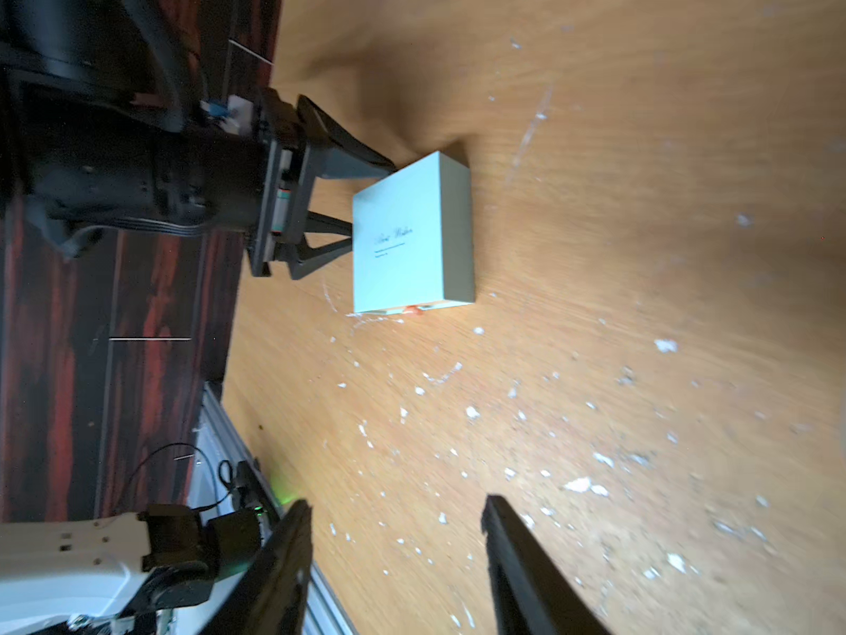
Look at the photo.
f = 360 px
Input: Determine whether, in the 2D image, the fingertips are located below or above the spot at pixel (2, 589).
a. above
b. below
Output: a
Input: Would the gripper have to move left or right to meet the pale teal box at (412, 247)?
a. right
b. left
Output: a
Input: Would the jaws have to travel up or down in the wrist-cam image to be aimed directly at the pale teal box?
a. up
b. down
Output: a
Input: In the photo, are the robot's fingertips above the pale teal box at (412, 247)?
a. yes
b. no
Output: b
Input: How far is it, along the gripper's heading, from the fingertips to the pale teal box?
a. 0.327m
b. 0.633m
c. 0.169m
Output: c
